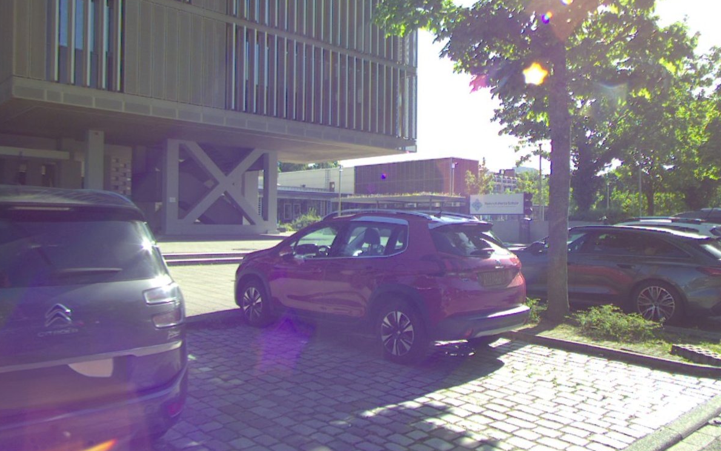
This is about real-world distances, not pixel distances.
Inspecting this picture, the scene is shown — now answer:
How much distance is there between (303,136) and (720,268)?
21.8m

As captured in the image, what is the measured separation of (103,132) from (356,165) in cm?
5369

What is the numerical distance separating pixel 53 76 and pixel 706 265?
63.6ft

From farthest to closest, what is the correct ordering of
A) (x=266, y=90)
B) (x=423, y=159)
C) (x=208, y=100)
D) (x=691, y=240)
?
(x=423, y=159), (x=266, y=90), (x=208, y=100), (x=691, y=240)

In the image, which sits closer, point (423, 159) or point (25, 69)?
point (25, 69)

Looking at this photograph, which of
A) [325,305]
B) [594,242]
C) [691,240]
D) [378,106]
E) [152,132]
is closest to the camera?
[325,305]

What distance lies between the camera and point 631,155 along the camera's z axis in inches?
1147

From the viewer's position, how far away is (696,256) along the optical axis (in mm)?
8848

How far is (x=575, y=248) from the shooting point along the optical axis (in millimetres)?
10085

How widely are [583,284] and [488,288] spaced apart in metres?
4.37

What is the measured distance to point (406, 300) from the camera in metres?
6.22

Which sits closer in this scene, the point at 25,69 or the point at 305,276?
the point at 305,276

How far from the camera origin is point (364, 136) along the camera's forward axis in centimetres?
2982

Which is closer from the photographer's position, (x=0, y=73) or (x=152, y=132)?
(x=0, y=73)

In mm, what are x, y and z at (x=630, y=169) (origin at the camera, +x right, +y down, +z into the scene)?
(15718, -3144, 35807)

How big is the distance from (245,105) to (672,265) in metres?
19.0

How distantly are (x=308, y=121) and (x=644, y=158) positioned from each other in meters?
19.9

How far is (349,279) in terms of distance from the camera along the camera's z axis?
673 cm

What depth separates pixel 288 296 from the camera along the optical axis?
756 centimetres

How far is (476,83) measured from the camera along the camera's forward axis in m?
8.25

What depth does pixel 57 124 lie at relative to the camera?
82.9ft

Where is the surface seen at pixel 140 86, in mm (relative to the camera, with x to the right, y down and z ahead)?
(-8113, -4884, 21675)

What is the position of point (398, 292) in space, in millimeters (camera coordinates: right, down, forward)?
(404, 705, 6620)
